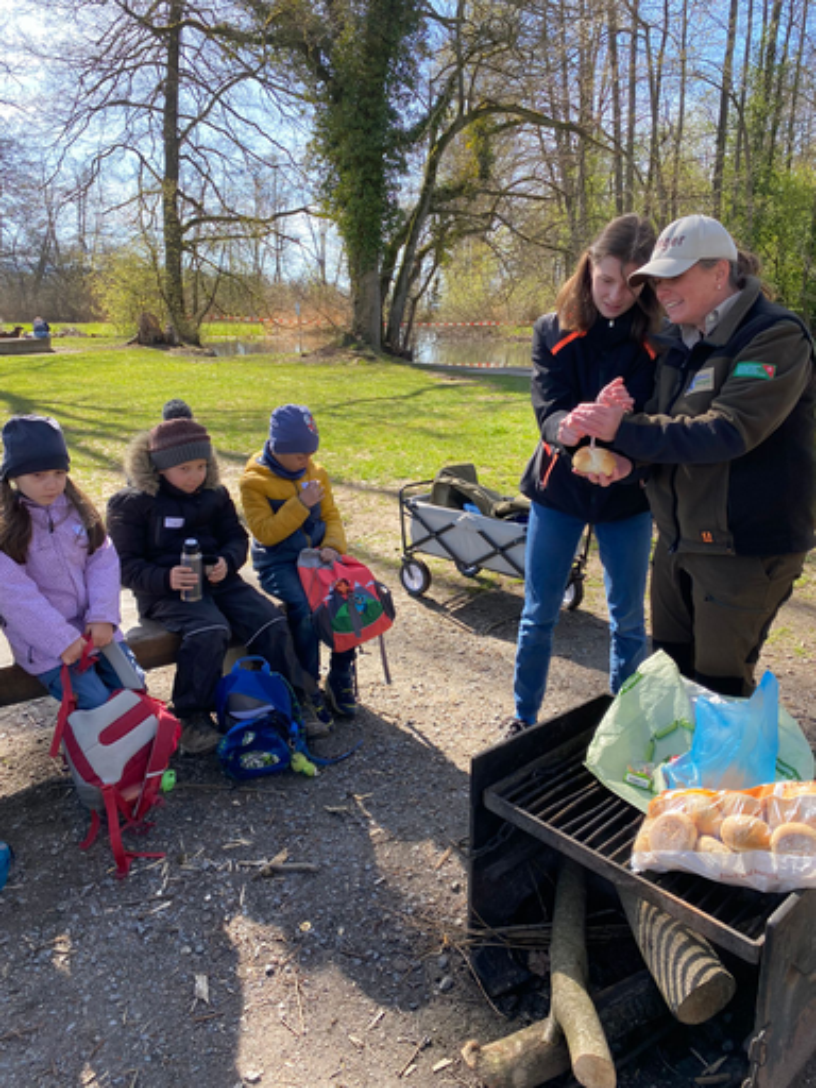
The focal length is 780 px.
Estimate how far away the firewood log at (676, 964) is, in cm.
178.5
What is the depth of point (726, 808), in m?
1.926
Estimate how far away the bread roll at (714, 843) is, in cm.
186.0
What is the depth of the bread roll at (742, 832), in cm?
183.5
